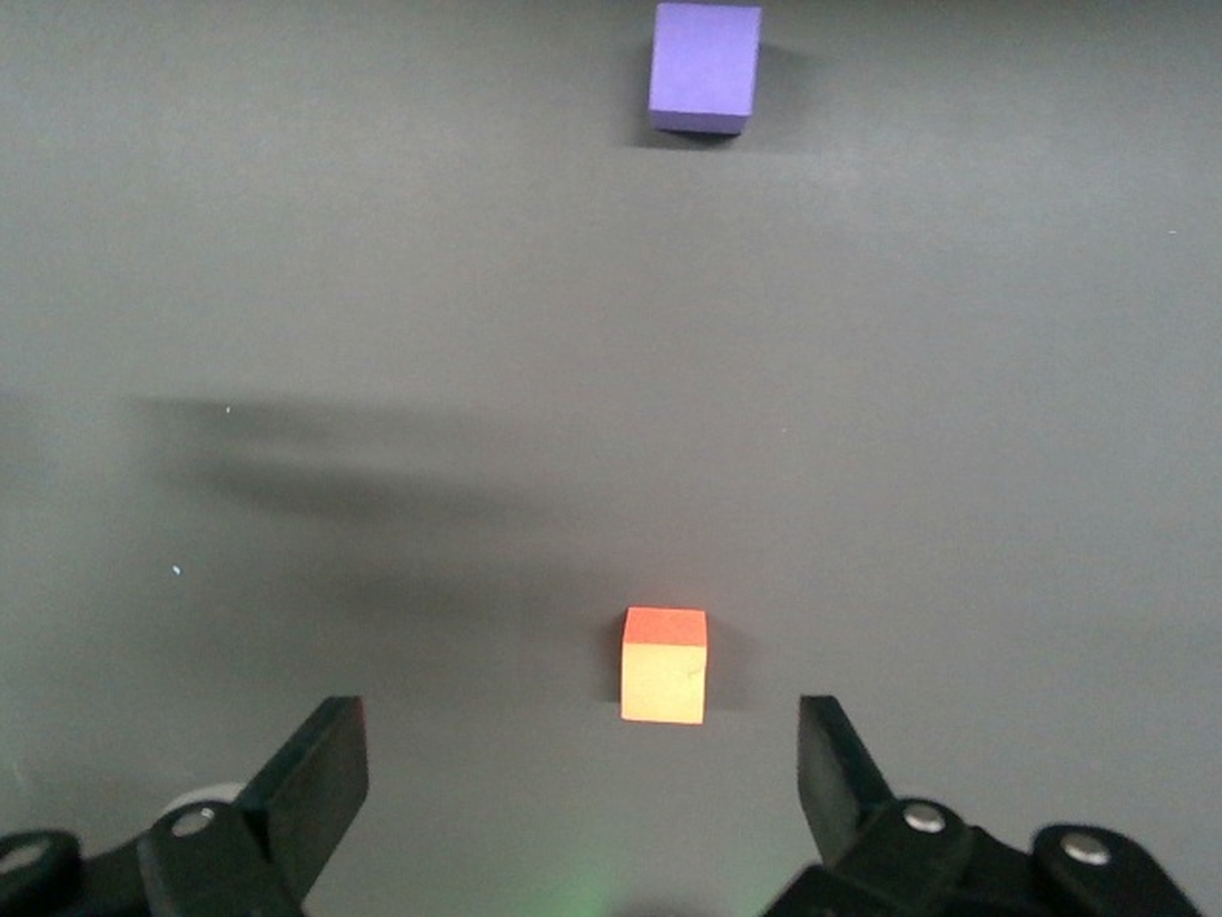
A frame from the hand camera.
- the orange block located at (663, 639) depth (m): 0.55
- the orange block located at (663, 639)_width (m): 0.06
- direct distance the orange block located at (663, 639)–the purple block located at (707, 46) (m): 0.40
